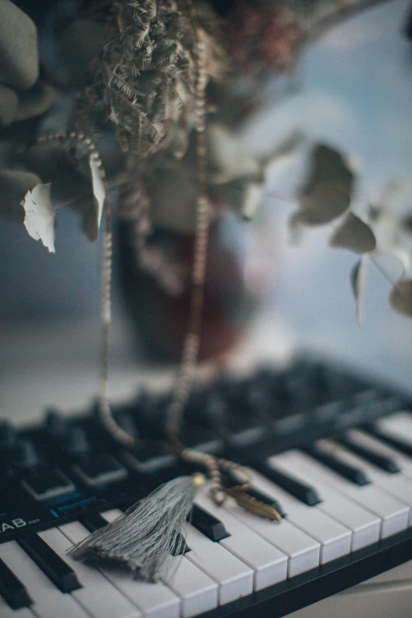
(1) I'd like to know the width of the black piano key near column 288, row 483. [cm]
Solution: About 0.8 cm, judging by the image.
(2) What's the physical length of the white dried leaf near column 98, row 199, in cm?
Solution: Around 3.6 cm long.
(3) Identify whichever of the tassel near column 145, row 532 and the eucalyptus leaf near column 326, row 186 lies farther from the camera.
Solution: The eucalyptus leaf, it's more distant.
(4) Quick one: depth of the black piano key near column 288, row 483, in cm?
Solution: The black piano key near column 288, row 483 sits about 38.8 cm away.
